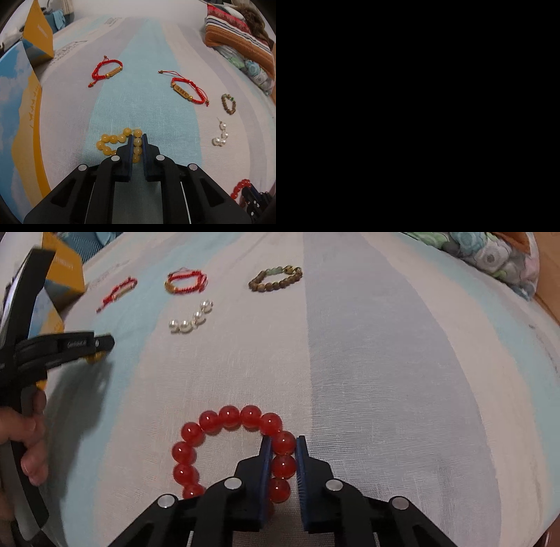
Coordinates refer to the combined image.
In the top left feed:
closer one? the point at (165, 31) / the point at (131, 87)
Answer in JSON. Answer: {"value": "point at (131, 87)"}
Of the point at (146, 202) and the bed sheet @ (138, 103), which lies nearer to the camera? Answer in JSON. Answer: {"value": "point at (146, 202)"}
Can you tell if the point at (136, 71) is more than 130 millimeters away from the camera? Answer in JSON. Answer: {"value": true}
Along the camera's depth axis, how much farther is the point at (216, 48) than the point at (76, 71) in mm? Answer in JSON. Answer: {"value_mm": 329}
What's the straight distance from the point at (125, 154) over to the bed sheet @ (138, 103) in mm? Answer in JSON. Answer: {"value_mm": 78}
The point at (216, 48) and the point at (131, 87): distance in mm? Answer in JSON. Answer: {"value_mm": 813}
